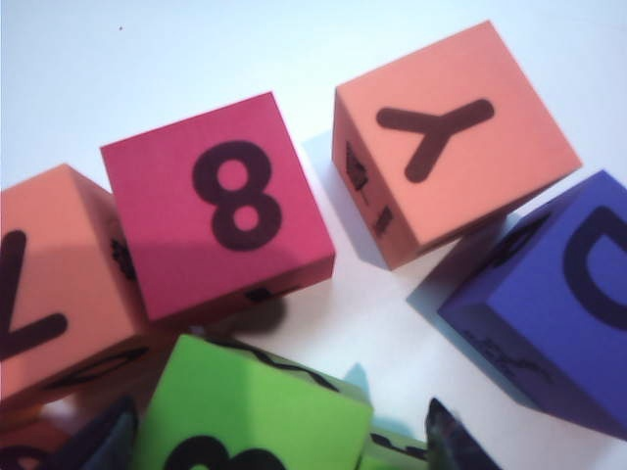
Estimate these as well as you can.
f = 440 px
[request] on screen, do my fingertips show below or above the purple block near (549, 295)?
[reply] below
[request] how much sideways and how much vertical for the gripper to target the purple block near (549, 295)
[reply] 0.066 m to the right; 0.012 m up
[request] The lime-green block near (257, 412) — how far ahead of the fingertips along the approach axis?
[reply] approximately 0.008 m
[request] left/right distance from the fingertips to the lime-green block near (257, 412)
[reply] 0.006 m to the left
